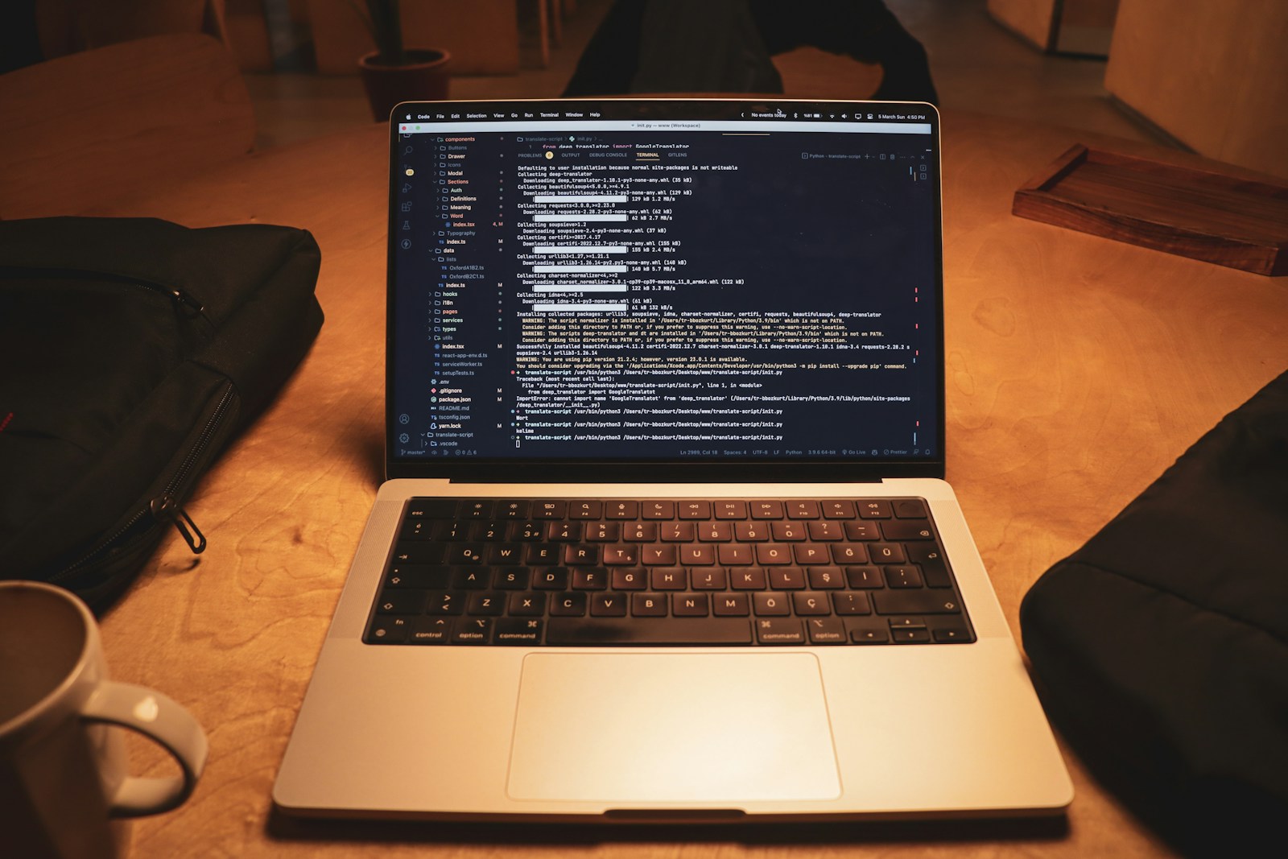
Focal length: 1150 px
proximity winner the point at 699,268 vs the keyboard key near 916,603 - The keyboard key near 916,603.
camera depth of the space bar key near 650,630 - 51 cm.
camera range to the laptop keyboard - 54 cm.
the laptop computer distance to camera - 60 cm.
